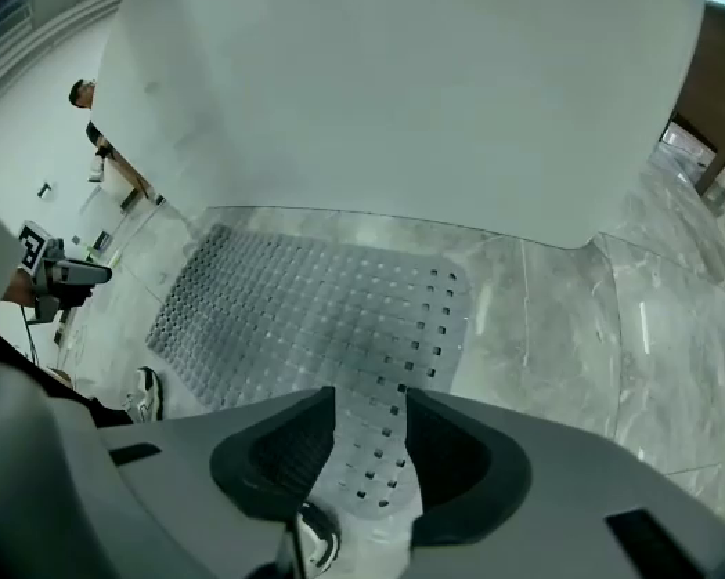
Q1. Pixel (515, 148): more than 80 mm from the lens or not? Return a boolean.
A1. True

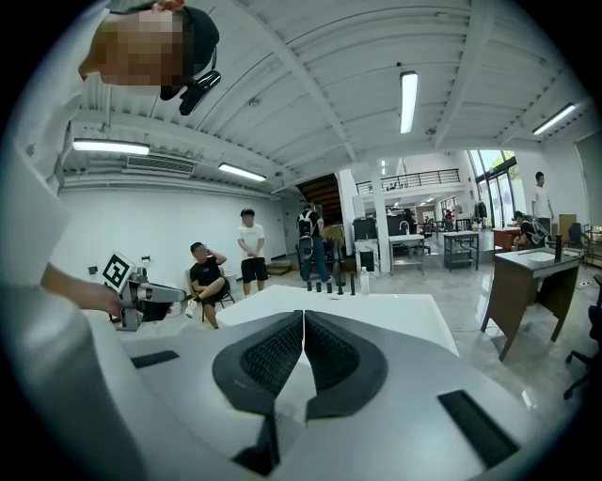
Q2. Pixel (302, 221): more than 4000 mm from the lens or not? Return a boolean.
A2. False

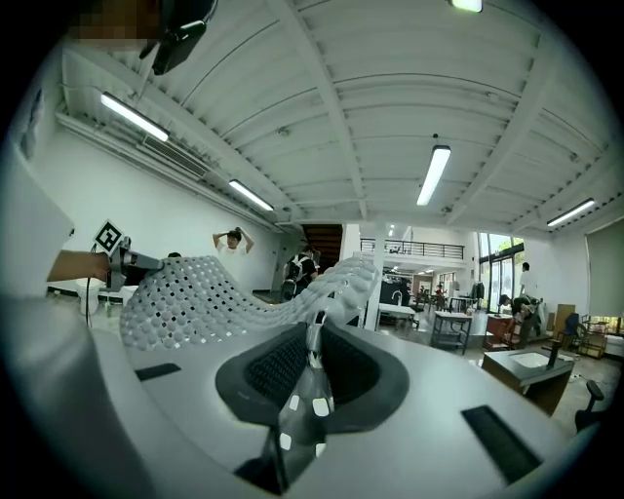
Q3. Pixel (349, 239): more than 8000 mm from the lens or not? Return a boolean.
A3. False

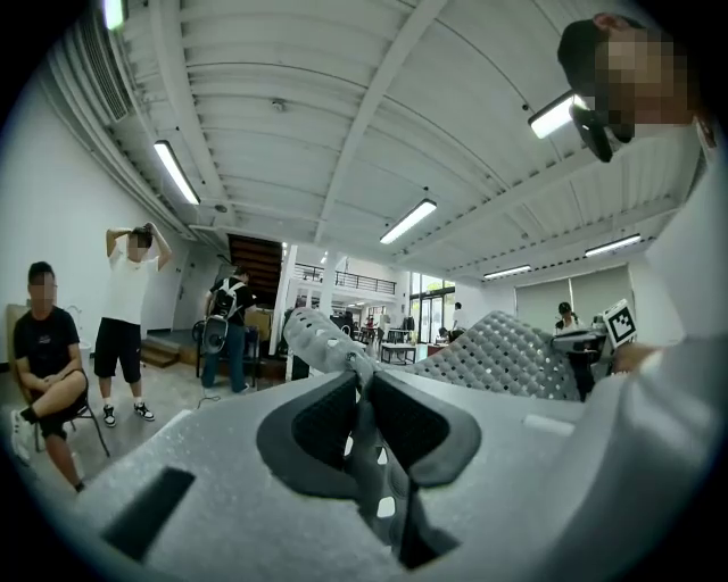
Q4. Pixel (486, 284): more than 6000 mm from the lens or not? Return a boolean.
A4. False

